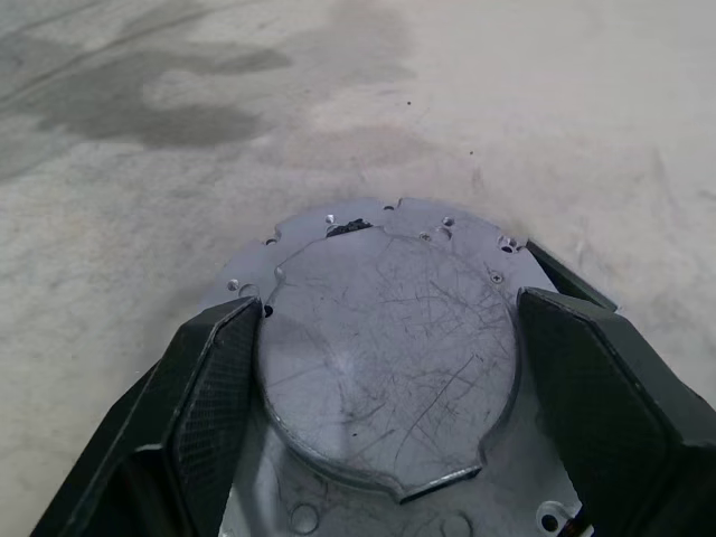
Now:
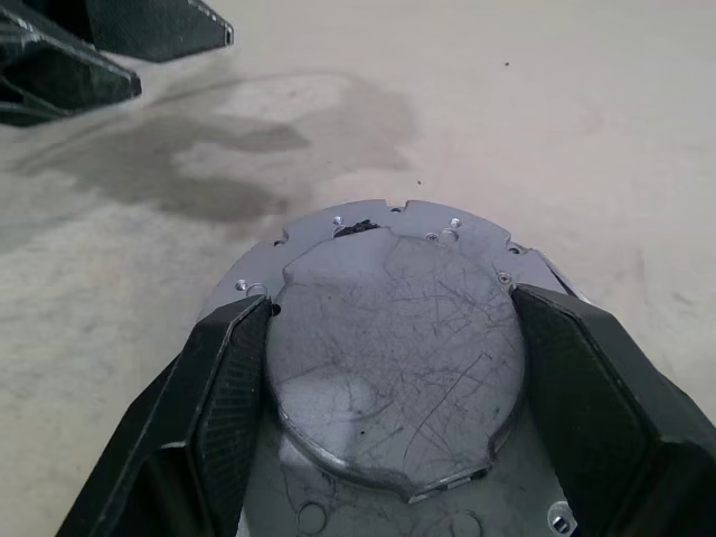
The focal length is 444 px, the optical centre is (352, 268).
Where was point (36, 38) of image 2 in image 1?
out of view
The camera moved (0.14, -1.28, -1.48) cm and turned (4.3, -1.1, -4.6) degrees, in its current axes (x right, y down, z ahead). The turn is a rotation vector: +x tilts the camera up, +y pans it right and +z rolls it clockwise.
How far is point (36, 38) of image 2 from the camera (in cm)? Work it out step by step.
Match in image 1: out of view, so can't triangulate
Estimated depth ≈ 9.1 cm
